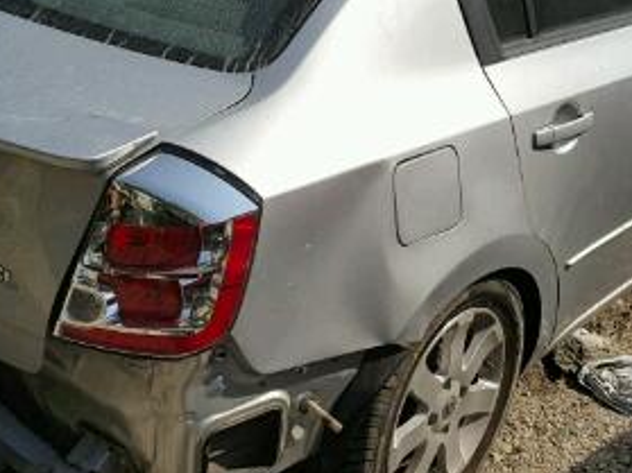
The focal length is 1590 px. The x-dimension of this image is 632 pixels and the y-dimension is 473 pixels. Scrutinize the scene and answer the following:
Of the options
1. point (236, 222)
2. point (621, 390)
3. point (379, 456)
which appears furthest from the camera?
point (621, 390)

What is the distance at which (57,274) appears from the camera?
9.59ft

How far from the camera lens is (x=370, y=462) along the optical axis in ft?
11.1

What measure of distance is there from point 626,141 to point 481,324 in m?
0.64

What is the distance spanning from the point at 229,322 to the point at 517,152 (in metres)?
0.89

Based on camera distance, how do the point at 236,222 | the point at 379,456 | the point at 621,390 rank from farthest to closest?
1. the point at 621,390
2. the point at 379,456
3. the point at 236,222

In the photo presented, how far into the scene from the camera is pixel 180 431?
2960 mm

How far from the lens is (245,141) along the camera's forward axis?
2.93 m

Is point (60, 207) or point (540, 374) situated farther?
point (540, 374)

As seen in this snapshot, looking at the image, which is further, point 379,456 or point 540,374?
point 540,374

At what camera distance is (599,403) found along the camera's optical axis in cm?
437

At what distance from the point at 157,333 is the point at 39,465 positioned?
15.8 inches

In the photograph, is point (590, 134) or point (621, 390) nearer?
point (590, 134)

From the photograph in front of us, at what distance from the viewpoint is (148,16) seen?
130 inches

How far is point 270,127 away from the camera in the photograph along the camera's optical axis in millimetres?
2976

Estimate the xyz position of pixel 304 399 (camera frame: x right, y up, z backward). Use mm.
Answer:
(-23, -322, -3158)

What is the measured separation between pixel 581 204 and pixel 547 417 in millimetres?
732

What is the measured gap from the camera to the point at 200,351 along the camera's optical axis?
9.57 feet

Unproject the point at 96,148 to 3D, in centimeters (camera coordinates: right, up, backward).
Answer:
(-39, 16, -279)

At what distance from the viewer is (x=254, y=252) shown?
2891mm

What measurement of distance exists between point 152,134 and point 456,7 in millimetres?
841

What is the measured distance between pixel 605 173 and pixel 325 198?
1103 millimetres

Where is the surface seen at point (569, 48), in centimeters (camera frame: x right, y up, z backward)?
(59, 44, -370)
